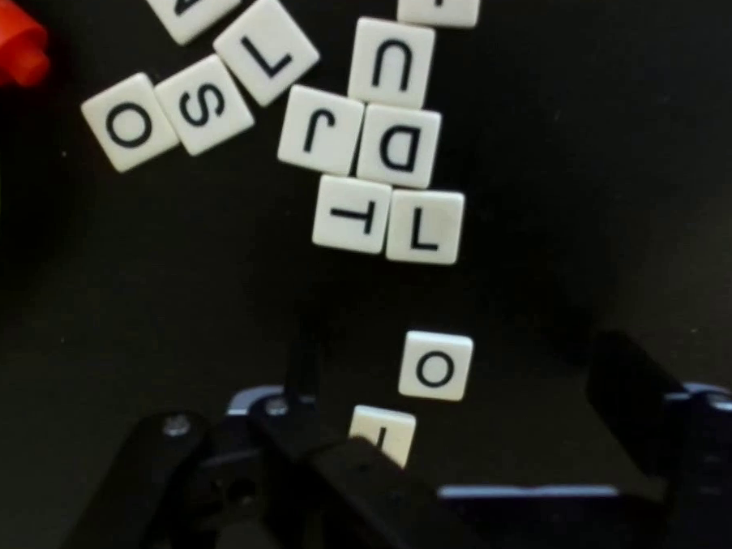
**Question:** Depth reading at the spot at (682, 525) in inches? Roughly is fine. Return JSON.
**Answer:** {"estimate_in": 3}

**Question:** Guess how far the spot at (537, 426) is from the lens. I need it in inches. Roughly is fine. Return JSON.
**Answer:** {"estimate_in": 7}

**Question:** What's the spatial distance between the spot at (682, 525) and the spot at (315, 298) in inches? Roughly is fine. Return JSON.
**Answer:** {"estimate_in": 4}

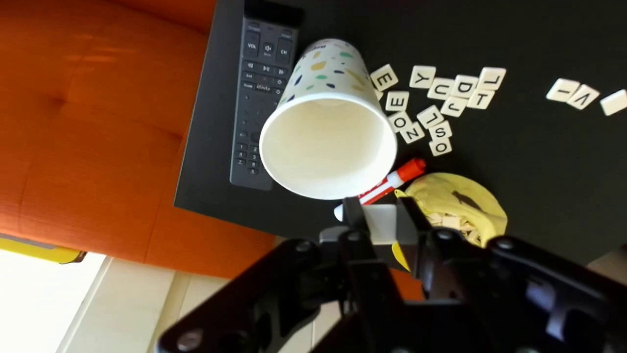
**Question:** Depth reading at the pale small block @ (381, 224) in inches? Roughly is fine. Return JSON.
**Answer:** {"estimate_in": 6}

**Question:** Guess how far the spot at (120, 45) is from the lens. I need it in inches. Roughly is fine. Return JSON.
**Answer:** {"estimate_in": 26}

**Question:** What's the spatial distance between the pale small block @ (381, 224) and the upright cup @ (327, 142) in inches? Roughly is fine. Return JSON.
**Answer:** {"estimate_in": 5}

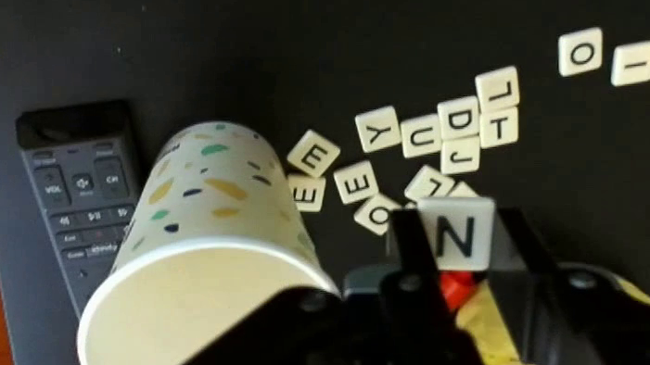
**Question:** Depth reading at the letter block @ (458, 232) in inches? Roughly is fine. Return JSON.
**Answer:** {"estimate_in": 7}

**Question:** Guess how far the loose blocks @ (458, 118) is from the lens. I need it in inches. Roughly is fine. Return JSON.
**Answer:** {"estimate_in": 13}

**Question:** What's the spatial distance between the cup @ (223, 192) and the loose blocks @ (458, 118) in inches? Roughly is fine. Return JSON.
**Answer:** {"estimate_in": 5}

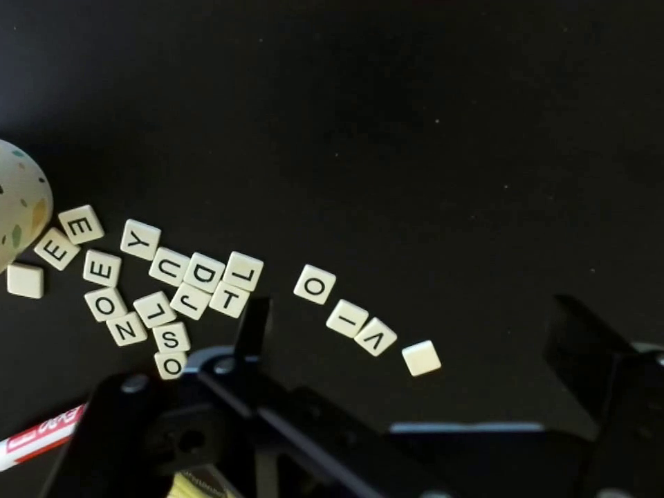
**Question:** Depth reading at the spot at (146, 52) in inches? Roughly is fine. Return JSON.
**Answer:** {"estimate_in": 10}

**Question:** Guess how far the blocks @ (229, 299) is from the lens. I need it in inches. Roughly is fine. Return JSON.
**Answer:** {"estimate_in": 11}

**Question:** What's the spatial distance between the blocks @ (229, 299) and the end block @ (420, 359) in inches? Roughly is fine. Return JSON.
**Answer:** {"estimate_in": 5}

